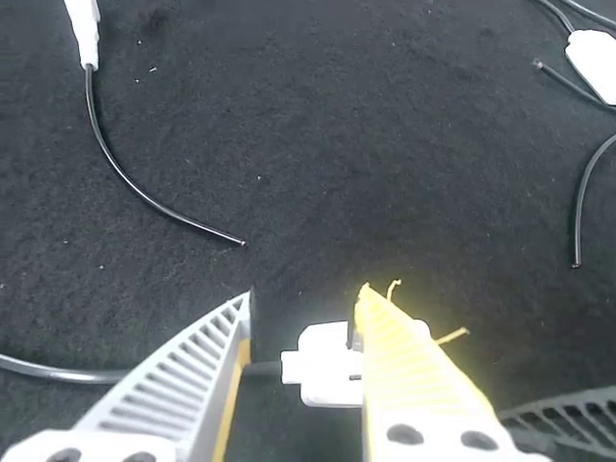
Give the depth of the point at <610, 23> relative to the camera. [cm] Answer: Somewhere near 31.2 cm.
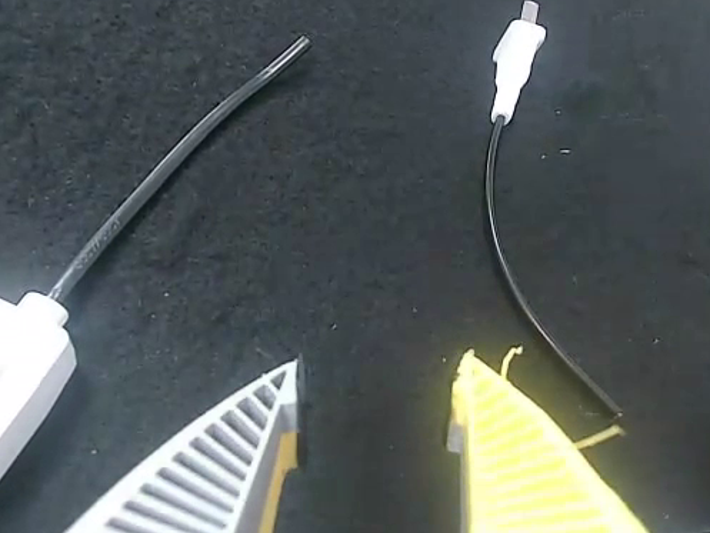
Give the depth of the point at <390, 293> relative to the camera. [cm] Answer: Somewhere near 21.2 cm.
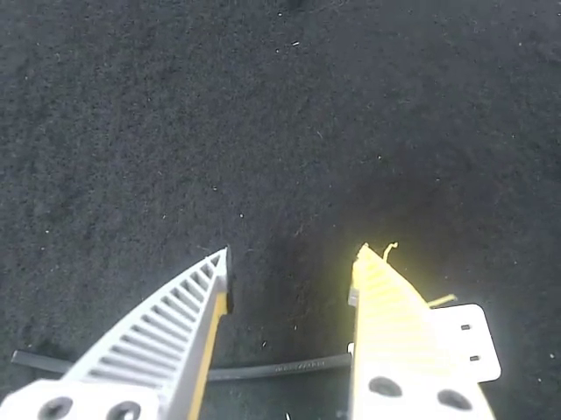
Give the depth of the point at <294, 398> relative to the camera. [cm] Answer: Somewhere near 16.6 cm.
